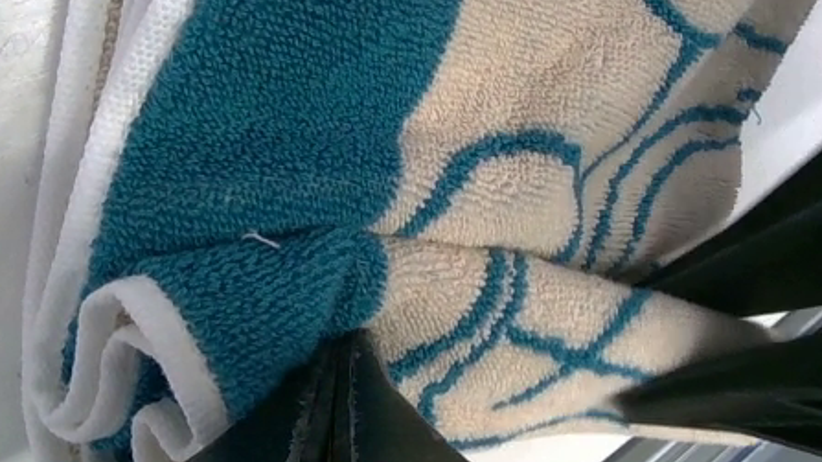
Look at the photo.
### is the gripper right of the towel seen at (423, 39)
No

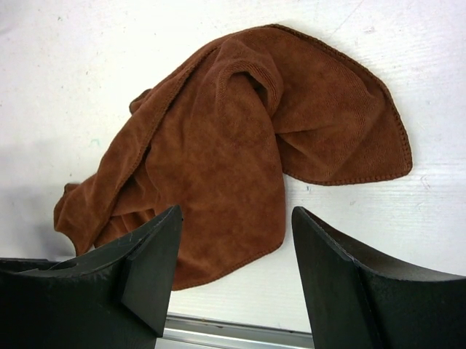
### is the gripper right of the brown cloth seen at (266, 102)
No

